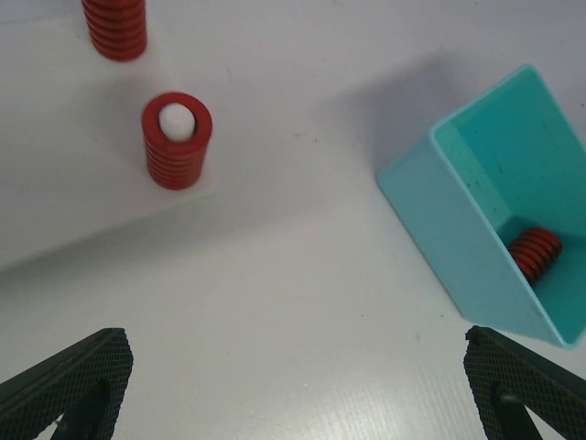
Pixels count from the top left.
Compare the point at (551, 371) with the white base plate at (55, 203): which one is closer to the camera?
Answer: the point at (551, 371)
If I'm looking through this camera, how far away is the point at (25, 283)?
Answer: 178 millimeters
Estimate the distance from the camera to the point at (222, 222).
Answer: 215 millimeters
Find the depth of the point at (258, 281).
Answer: 216 millimeters
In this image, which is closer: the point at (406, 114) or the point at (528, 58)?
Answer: the point at (406, 114)
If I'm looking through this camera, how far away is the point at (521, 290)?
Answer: 196 millimeters
